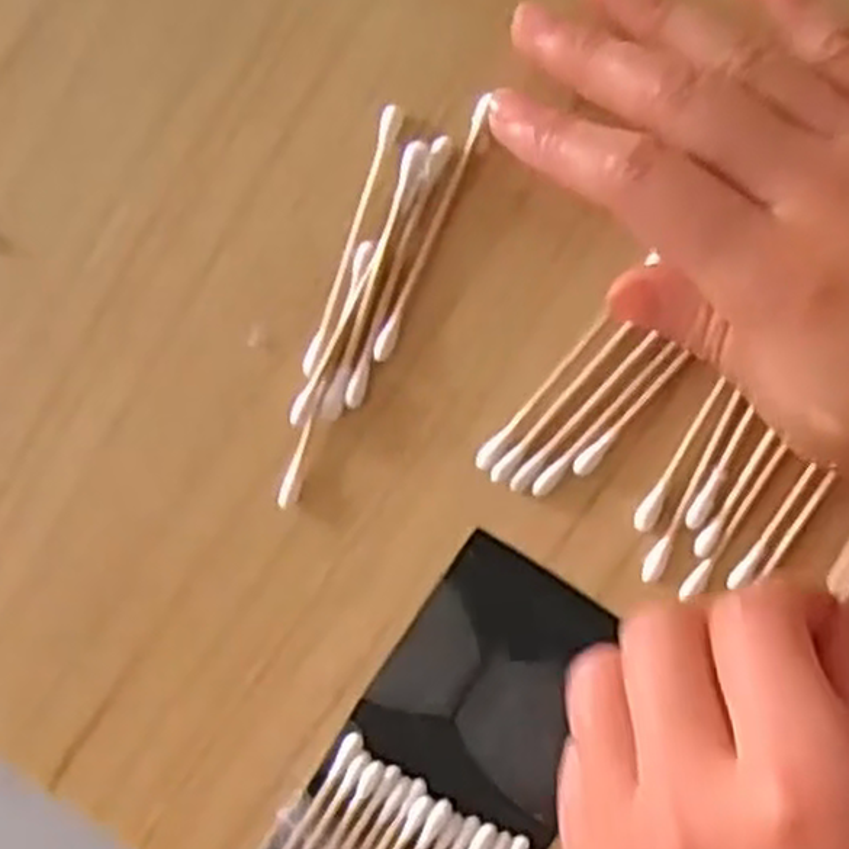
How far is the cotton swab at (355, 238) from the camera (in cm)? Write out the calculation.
Opposite edges: (396, 106), (311, 374)
Real size ~ 7.2 cm
Size in the image = sqrt((396 - 311)**2 + (374 - 106)**2) = 281 px
Focal length ~ 1120 px
Distance from the camera = focal length * real size / size in the image = 1120 * 7.2 / 281 = 28.7 cm
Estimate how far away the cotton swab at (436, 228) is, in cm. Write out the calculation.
Opposite edges: (492, 95), (373, 364)
Real size ~ 7.4 cm
Size in the image = sqrt((492 - 373)**2 + (364 - 95)**2) = 294 px
Distance from the camera = focal length * real size / size in the image = 1120 * 7.4 / 294 = 28.2 cm
